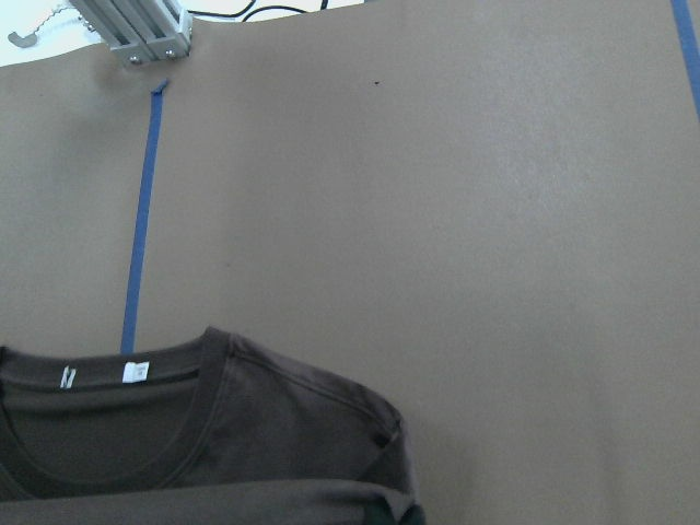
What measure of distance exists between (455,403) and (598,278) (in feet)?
0.383

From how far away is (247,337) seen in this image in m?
0.343

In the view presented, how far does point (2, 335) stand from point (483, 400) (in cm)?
35.2

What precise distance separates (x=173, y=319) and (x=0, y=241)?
0.176 meters

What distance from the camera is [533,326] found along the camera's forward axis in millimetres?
309

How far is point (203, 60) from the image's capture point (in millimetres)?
425

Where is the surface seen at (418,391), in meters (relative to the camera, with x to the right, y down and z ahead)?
(0.041, 0.080, 0.311)

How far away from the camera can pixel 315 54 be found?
40.6 cm

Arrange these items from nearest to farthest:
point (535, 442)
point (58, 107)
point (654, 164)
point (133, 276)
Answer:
point (535, 442)
point (654, 164)
point (133, 276)
point (58, 107)

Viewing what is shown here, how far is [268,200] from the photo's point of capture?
1.222ft

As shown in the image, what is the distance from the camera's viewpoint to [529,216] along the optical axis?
0.331 metres

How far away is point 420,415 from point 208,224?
20.3cm

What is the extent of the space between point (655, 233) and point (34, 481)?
17.12 inches

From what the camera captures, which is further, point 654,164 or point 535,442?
point 654,164

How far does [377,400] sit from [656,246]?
0.195 metres

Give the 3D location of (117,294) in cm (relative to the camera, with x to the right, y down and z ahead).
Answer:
(-17.2, 2.5, 37.2)

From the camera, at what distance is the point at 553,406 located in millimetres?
294

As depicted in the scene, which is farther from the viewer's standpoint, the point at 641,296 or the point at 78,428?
the point at 78,428

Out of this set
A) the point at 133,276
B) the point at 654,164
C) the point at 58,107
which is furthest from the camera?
the point at 58,107

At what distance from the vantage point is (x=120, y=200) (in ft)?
1.307

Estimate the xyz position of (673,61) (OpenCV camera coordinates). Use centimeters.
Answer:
(22.1, -13.7, 34.5)

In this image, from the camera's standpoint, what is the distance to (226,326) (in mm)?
348

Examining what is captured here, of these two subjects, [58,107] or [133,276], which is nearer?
[133,276]
